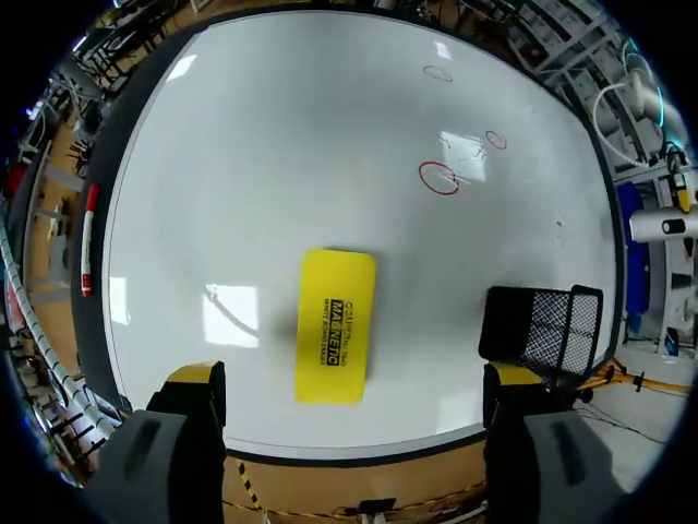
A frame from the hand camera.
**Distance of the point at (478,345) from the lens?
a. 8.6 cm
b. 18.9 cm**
b.

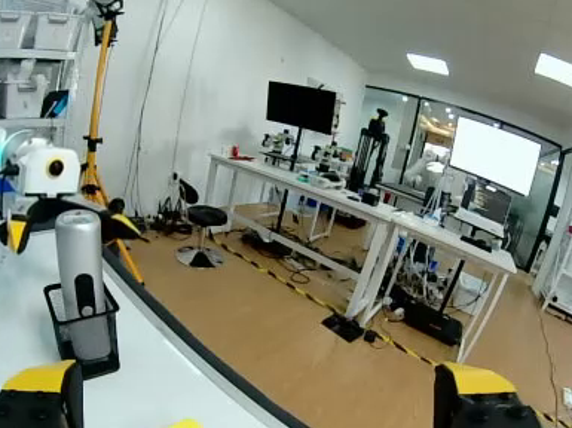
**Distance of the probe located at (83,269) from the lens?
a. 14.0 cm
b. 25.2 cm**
b.

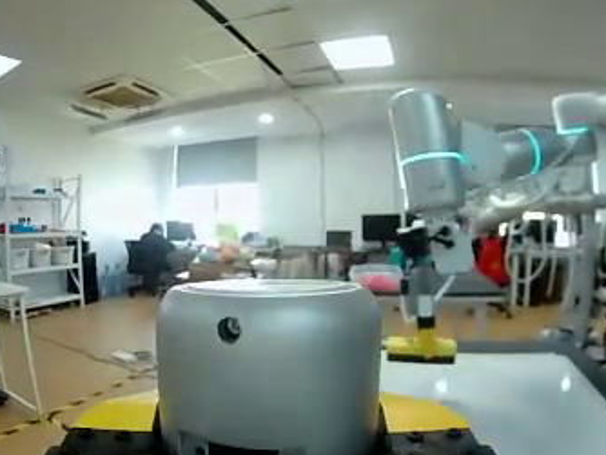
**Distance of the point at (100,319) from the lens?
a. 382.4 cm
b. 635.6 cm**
a.

